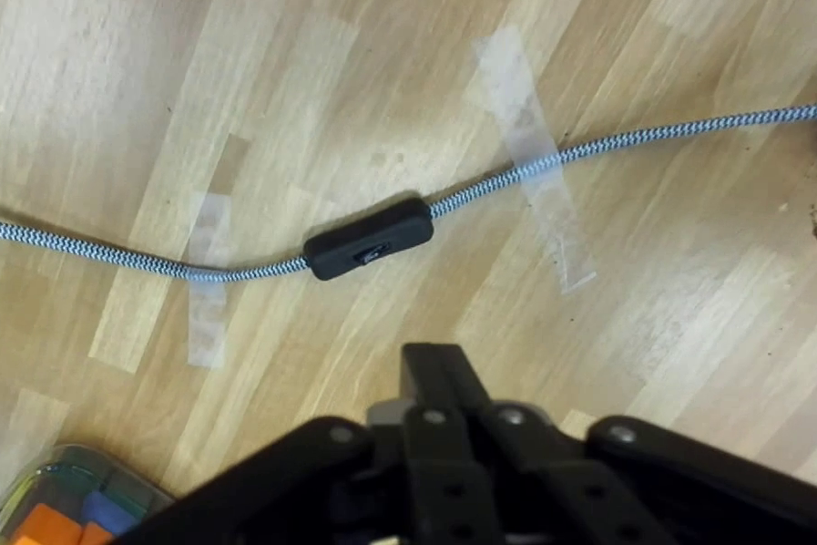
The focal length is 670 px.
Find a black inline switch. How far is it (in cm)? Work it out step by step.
Pixel: (394, 230)
Edge pixels: (308, 263), (429, 215)
Apparent size = sqrt((429 - 308)^2 + (263 - 215)^2) = 130 px
True size: about 5.7 cm
Distance = focal length * true size / apparent size = 670 * 5.7 / 130 = 29.4 cm
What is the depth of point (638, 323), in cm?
33.0
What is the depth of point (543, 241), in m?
0.313
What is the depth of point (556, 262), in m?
0.317
